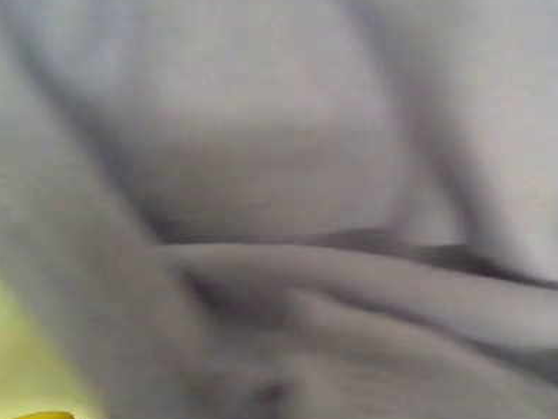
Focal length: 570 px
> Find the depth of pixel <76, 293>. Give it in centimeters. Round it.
15
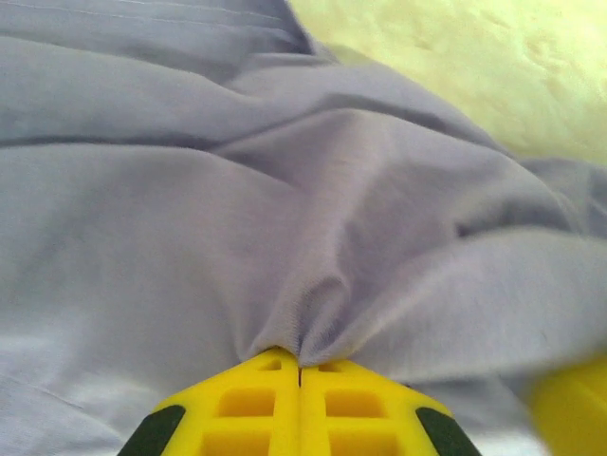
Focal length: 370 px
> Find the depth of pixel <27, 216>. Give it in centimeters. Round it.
12
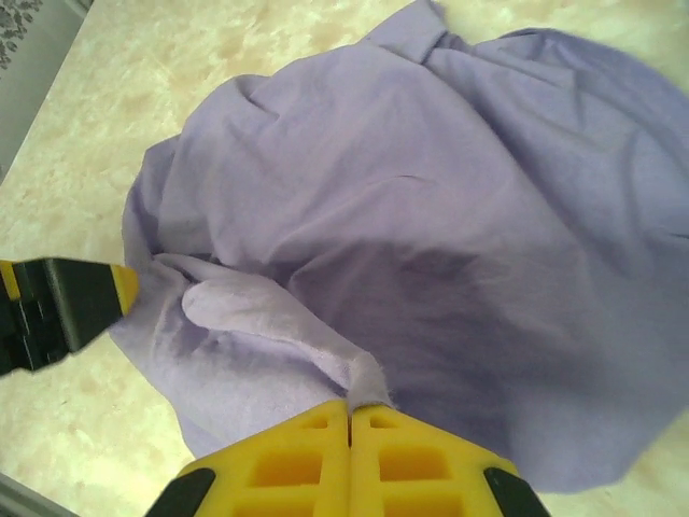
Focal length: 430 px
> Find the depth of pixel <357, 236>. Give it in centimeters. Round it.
32
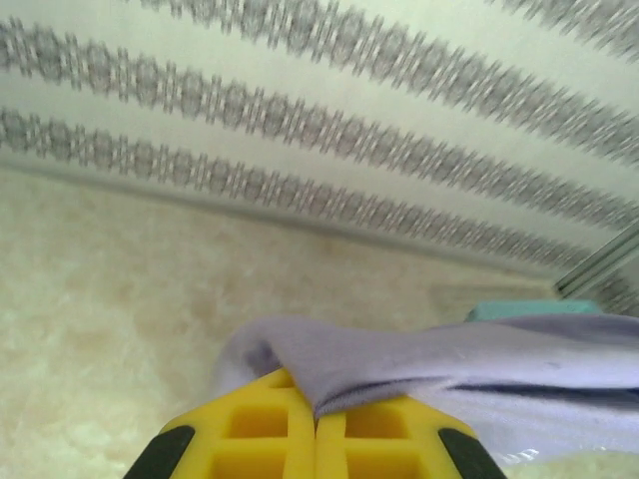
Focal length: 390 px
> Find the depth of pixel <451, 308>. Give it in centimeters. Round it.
73
